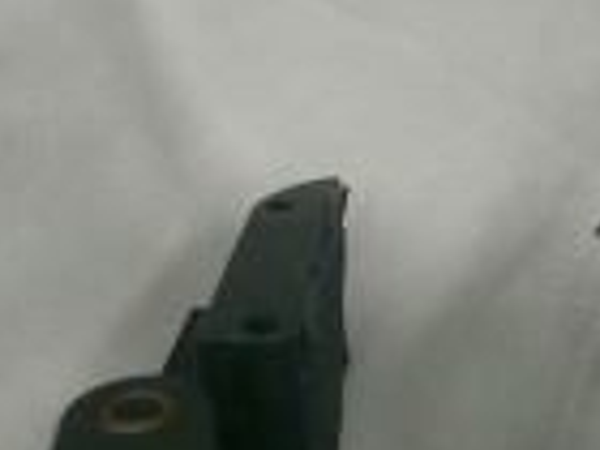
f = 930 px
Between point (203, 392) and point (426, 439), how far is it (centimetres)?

Measured in 3D, the distance from point (426, 439) to point (203, 392) is 3.7 cm.

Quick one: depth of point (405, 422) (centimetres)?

Point (405, 422) lies at roughly 10.1 cm from the camera.

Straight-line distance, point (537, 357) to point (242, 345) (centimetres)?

Measured point to point, point (537, 357) and point (242, 345) are 4.3 cm apart.

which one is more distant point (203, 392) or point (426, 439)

Out of point (203, 392) and point (426, 439), the one further from the camera is point (426, 439).

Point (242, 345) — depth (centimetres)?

As far as I can tell, point (242, 345) is 7.2 cm from the camera.

